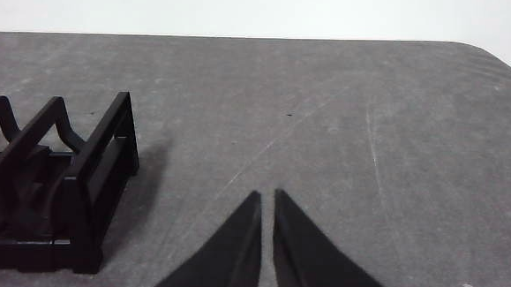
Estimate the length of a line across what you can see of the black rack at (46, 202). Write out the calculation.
Real size ≈ 13.0 cm
Edges: (57, 97), (57, 268)
Size in the image = 268 − 97 = 171 px
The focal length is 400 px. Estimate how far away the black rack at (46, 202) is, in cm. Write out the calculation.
Depth = focal length × real size / size in the image = 400 × 13.0 / 171 = 30.4 cm
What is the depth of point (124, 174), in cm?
33.4
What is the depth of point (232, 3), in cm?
68.7
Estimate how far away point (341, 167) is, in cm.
37.9
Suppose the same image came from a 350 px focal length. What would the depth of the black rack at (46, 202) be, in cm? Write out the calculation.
Depth = focal length × real size / size in the image = 350 × 13.0 / 171 = 26.6 cm
